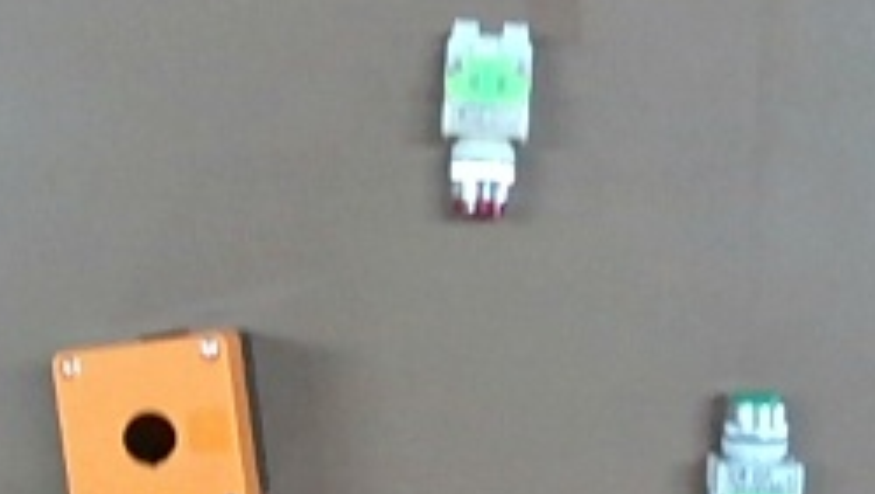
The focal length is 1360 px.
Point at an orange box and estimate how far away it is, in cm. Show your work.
Position in the image: (155, 411)
Endpoints: (65, 446), (256, 423)
Size in the image = √((256 − 65)² + (446 − 423)²) = 192 px
True size ≈ 7.7 cm
Depth = focal length × true size ÷ size in the image = 1360 × 7.7 ÷ 192 = 54.5 cm
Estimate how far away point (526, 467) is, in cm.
60.7
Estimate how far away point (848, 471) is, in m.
0.606
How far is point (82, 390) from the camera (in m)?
0.548
